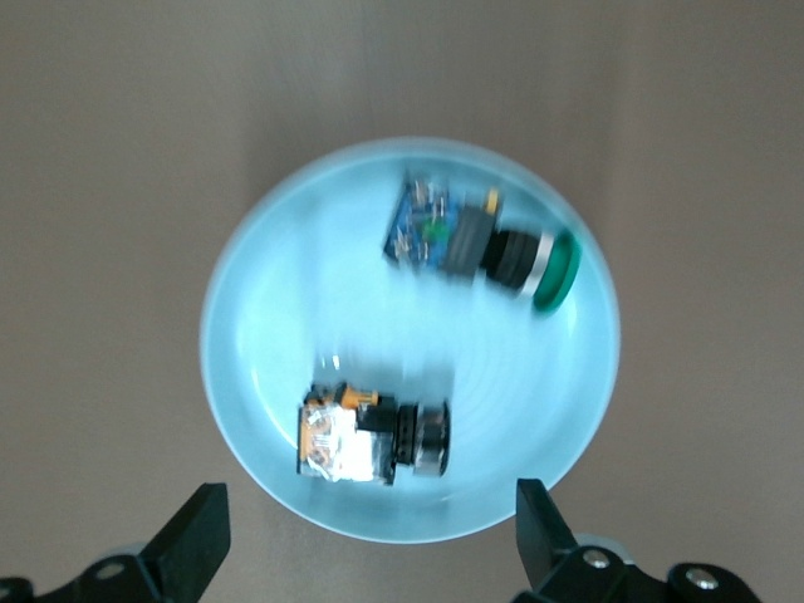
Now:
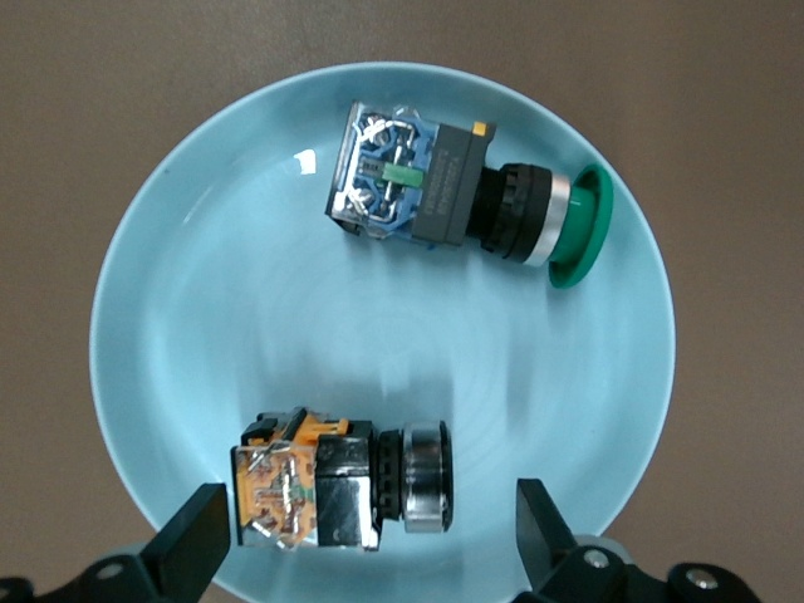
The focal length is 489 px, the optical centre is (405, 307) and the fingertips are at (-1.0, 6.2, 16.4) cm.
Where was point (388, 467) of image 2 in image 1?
[406, 428]
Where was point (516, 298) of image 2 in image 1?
[507, 318]
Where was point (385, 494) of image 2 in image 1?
[401, 447]
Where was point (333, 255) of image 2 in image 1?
[378, 276]
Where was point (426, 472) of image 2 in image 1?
[432, 435]
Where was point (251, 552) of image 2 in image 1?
[300, 481]
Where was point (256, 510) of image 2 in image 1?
[312, 451]
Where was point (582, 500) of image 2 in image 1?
[541, 462]
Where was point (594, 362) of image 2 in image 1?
[558, 368]
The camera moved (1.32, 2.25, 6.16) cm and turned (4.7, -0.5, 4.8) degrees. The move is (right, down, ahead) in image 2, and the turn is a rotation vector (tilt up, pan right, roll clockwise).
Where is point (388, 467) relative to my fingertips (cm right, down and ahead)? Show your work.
Same point in image 1: (406, 428)
Lens distortion: small
Corrected for the turn = (406, 428) rotated by (-4.7, 0.5, -4.8) degrees = (422, 471)
Shift in x = 422 - 388 = 34 px
Pixels from centre = 422 - 405 = 17 px
Depth = (focal length * move right - pixels from centre * move ahead) / shift = (489 * 1.32 - 17 * 6.16) / 34 = (645.48 - 104.72) / 34 = 540.76 / 34 = 15.9 cm
Right of the camera = (x - centre x) * depth / focal length = (388 - 405) * 15.9 / 489 = -0.6 cm
Down from the camera = (y - centre y) * depth / focal length = (467 - 307) * 15.9 / 489 = 5.2 cm
From the fingertips = (right, down, depth) - fingertips = (-0.6, 5.2, 15.9) - (-1.0, 6.2, 16.4) = (0.4, -1.0, -0.5) cm
Between the fingers? maybe
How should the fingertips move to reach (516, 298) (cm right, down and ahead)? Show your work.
Same point in image 1: (507, 318)
Lens distortion: small
Corrected for the turn = (507, 318) rotated by (-4.7, 0.5, -4.8) degrees = (514, 349)
Shift in y = 349 - 298 = 51 px
Pixels from centre = 349 - 307 = 42 px
Depth = (focal length * move down - pixels from centre * move ahead) / shift = (489 * 2.25 - 42 * 6.16) / 51 = (1100.25 - 258.72) / 51 = 841.53 / 51 = 16.5 cm
Right of the camera = (x - centre x) * depth / focal length = (516 - 405) * 16.5 / 489 = 3.7 cm
Down from the camera = (y - centre y) * depth / focal length = (298 - 307) * 16.5 / 489 = -0.3 cm
From the fingertips = (right, down, depth) - fingertips = (3.7, -0.3, 16.5) - (-1.0, 6.2, 16.4) = (4.7, -6.5, 0.1) cm
Between the fingers? no
